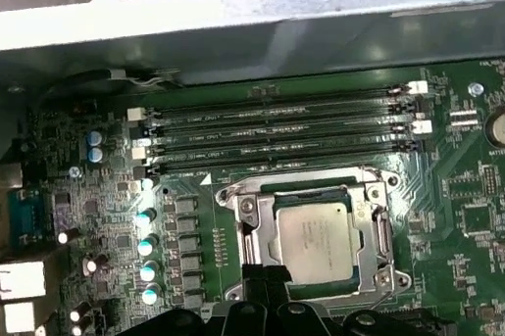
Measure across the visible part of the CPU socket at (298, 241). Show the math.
Actual size ≈ 8.3 cm
Endpoints: (238, 247), (391, 233)
Size in pixels = √((391 - 238)² + (247 - 233)²) = 154 px
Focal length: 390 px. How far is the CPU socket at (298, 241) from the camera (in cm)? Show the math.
Distance = focal length × actual size / size in pixels = 390 × 8.3 / 154 = 21.0 cm
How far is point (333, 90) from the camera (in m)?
0.216
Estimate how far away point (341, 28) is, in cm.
12.2
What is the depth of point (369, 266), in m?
0.207
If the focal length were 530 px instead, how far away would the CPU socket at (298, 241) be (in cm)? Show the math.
Distance = focal length × actual size / size in pixels = 530 × 8.3 / 154 = 28.6 cm
